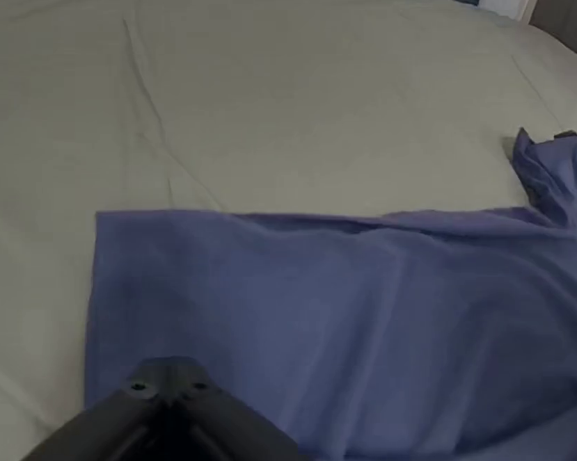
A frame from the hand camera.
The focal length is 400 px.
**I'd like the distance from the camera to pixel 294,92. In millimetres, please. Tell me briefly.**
Pixel 294,92 is at a depth of 407 mm.

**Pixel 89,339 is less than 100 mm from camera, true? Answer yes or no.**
No

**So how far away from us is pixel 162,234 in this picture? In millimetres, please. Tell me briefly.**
Pixel 162,234 lies at roughly 251 mm from the camera.

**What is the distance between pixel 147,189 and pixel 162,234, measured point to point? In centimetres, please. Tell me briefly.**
From pixel 147,189 to pixel 162,234 it is 4.7 cm.

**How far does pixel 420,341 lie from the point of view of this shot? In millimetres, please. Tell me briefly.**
From the viewpoint of this photo, pixel 420,341 is 260 mm away.

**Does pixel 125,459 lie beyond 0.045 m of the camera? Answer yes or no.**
Yes

